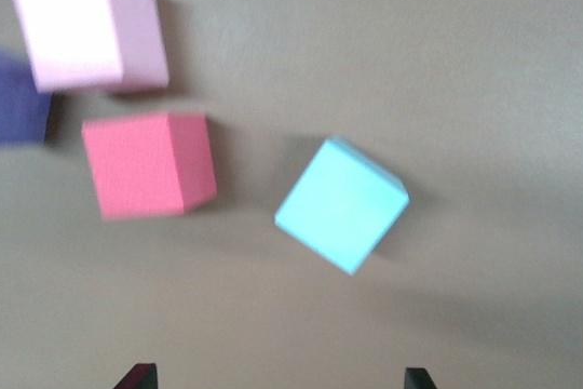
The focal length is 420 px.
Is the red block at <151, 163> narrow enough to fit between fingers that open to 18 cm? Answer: Yes.
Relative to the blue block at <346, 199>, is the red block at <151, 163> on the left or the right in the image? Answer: Left.
